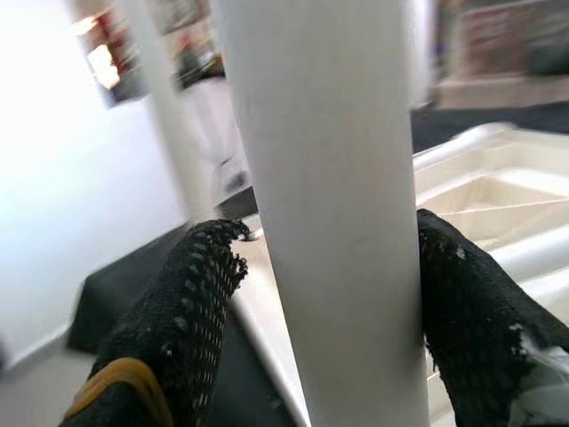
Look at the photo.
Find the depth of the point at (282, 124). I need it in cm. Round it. Approximately 6 centimetres
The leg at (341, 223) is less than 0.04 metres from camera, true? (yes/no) No
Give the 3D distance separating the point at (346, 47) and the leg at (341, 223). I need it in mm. Approximately 30 millimetres
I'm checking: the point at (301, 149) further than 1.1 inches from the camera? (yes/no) Yes
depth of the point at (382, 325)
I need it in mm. Approximately 73 millimetres
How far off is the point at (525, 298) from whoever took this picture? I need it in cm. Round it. Approximately 6 centimetres
